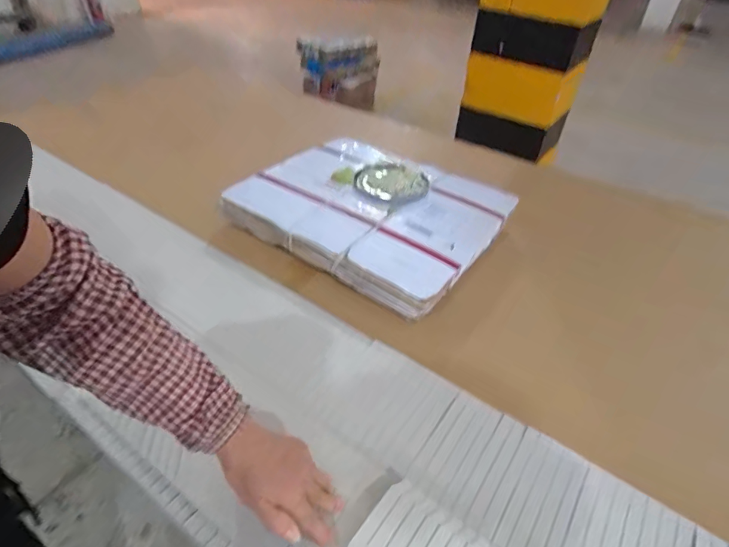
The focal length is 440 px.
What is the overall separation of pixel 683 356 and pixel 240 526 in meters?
0.92

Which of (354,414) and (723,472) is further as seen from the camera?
(723,472)

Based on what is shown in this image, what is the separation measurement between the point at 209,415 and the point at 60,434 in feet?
3.42

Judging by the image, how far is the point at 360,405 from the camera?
0.64 metres

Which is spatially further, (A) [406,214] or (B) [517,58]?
(B) [517,58]

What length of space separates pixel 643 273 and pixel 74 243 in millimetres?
939

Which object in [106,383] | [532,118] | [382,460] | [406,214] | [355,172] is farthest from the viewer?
[532,118]

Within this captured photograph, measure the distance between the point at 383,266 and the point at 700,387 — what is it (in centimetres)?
72.3

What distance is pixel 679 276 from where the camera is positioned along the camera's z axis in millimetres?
841

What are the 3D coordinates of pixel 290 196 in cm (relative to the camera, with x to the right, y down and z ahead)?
(-15.7, -16.2, 92.2)

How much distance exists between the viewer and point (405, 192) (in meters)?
0.96

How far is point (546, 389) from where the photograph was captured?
3.481 ft

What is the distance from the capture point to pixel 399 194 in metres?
0.95

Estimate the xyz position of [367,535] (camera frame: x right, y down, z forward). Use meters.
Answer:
(0.003, 0.274, 0.458)

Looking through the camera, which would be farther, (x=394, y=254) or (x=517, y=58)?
(x=517, y=58)

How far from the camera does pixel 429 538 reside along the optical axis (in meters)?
0.47

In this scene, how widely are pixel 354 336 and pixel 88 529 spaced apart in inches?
36.06

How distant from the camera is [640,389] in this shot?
98.2cm

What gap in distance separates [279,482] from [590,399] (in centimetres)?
86.1

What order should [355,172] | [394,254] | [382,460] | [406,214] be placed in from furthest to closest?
[355,172] → [406,214] → [394,254] → [382,460]

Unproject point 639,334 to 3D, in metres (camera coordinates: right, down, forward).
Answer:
(0.585, 0.129, 0.934)

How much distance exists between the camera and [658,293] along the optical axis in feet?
2.85

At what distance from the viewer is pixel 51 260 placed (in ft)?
1.13
